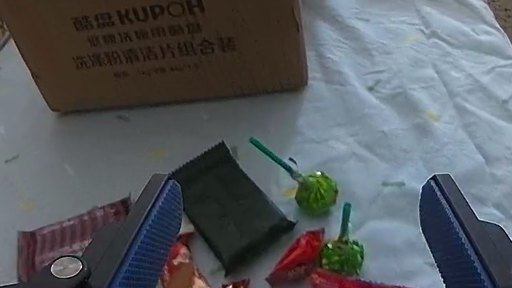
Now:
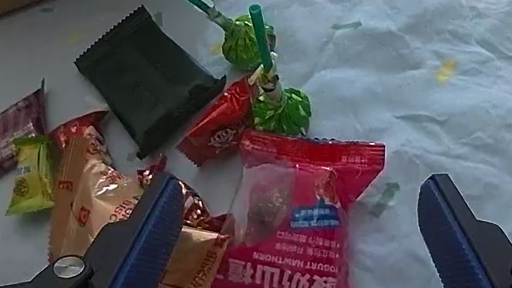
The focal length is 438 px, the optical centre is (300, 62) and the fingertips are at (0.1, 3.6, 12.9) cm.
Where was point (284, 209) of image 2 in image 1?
out of view
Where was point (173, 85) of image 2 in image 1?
[254, 220]
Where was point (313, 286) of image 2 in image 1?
out of view
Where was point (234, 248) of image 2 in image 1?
out of view
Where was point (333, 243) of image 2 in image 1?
out of view
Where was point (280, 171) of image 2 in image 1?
out of view
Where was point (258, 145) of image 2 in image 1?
[324, 280]
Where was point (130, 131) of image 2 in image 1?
[215, 252]
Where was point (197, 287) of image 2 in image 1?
out of view
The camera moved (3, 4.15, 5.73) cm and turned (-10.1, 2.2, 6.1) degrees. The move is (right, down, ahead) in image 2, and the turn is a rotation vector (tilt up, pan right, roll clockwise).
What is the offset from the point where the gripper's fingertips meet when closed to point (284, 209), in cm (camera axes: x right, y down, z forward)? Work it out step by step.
Same point in image 1: out of view, so can't triangulate
Depth ≈ 13.3 cm
Right of the camera ≈ -0.5 cm
Down from the camera ≈ 4.7 cm
Offset = (right, down, depth) - fingertips = (-0.5, 4.7, 13.3) - (0.1, 3.6, 12.9) = (-0.6, 1.1, 0.4) cm
Between the fingers? maybe
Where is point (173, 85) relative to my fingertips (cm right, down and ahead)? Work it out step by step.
Same point in image 1: (254, 220)
Lens distortion: small
Without the rotation = (254, 220) rotated by (10.1, -2.2, -6.1) degrees = (252, 142)
Shift in x = 252 - 173 = 79 px
Pixels from centre = 252 - 300 = -48 px
Depth = (focal length × move right - pixels from centre × move ahead) / shift = (438 × 3 - (-48) × 5.73) / 79 = (1314 - (-275.04)) / 79 = 1589.04 / 79 = 20.1 cm
Right of the camera ≈ -6.0 cm
Down from the camera ≈ 1.1 cm
Offset = (right, down, depth) - fingertips = (-6.0, 1.1, 20.1) - (0.1, 3.6, 12.9) = (-6.1, -2.5, 7.2) cm
Between the fingers? no
